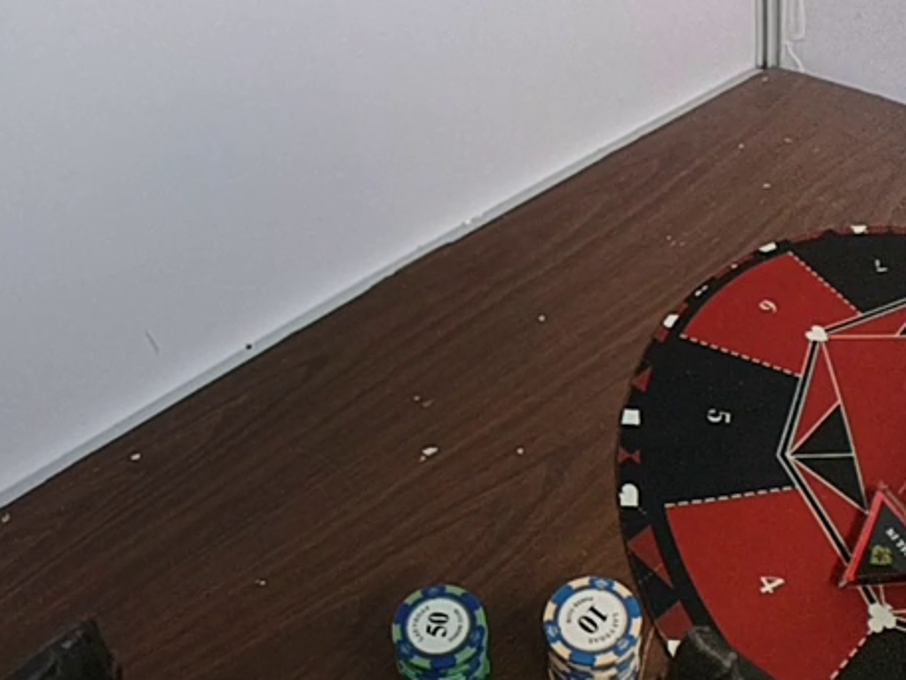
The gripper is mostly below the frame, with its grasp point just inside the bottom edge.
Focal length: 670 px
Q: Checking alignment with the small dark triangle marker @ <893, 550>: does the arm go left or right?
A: right
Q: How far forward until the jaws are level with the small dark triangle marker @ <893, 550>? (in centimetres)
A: 12.9 cm
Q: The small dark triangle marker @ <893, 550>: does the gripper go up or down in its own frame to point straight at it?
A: down
